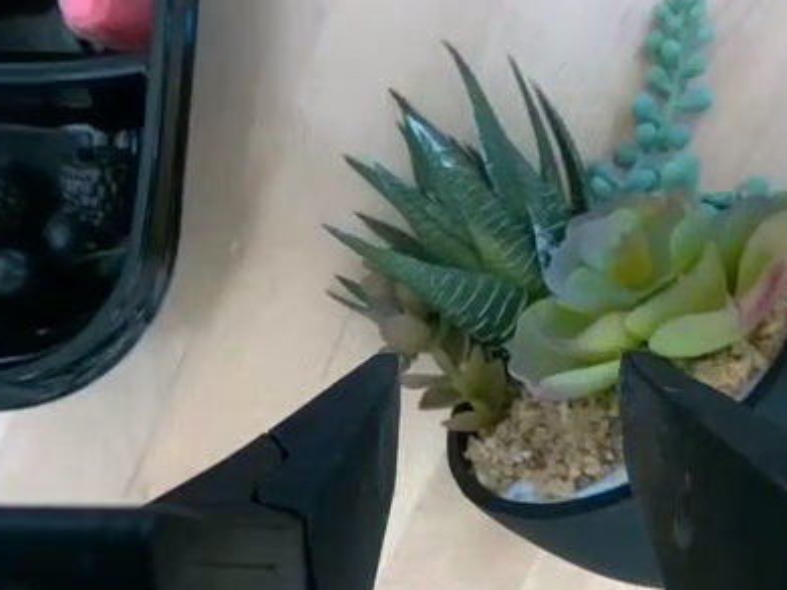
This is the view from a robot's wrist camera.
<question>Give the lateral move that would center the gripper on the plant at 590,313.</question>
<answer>Measured sideways from the fingers, the position of the plant at 590,313 is 2.4 centimetres right.</answer>
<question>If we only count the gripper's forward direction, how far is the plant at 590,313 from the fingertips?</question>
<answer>The plant at 590,313 lies ahead of the gripper tips, along the gripper axis, by 3.3 centimetres.</answer>
